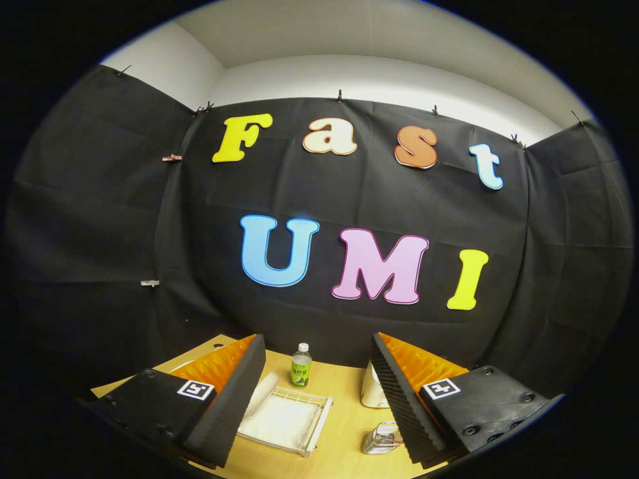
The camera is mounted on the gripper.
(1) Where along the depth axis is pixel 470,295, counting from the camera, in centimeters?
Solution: about 73.3 cm
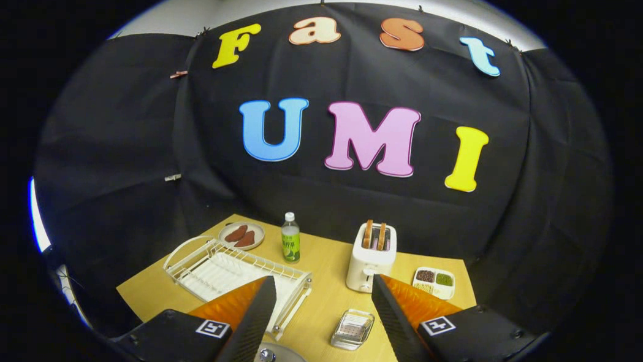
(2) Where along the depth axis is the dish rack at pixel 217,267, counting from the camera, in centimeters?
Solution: about 55.9 cm
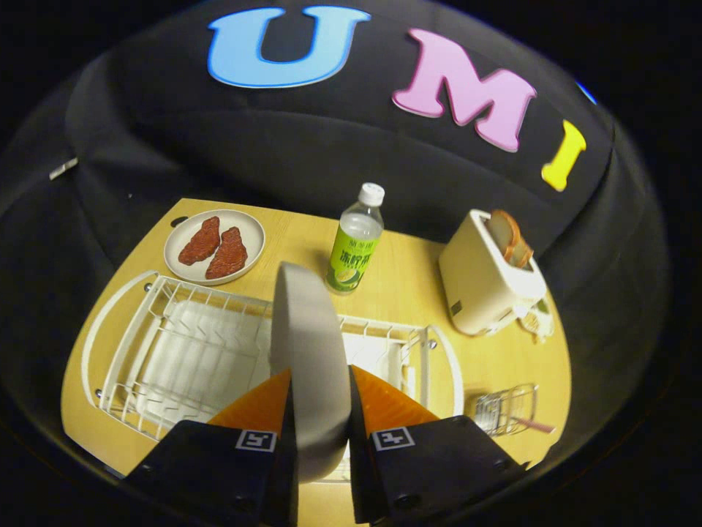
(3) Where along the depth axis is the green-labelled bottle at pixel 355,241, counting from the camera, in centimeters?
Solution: about 31.1 cm
